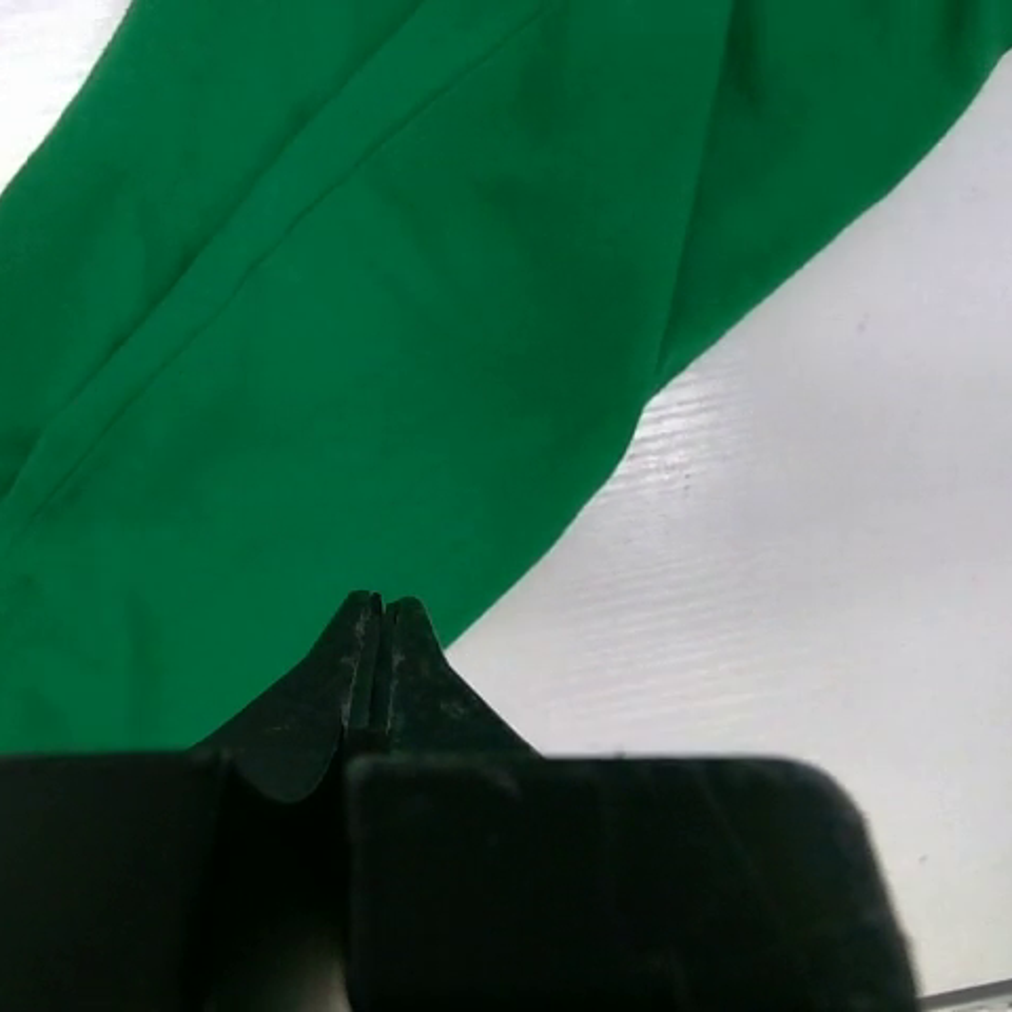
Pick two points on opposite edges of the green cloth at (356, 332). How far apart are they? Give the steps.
Actual span ≈ 15.6 cm
Endpoints: (93, 76), (560, 531)
Span in pixels = √((560 − 93)² + (531 − 76)²) = 652 px
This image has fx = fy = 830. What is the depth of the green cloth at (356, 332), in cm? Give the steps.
Depth = focal length × actual span ÷ span in pixels = 830 × 15.6 ÷ 652 = 19.9 cm
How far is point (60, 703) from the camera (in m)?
0.238
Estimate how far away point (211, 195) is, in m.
0.186
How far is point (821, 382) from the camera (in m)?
0.228
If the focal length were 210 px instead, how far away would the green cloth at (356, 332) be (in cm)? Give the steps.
Depth = focal length × actual span ÷ span in pixels = 210 × 15.6 ÷ 652 = 5.0 cm
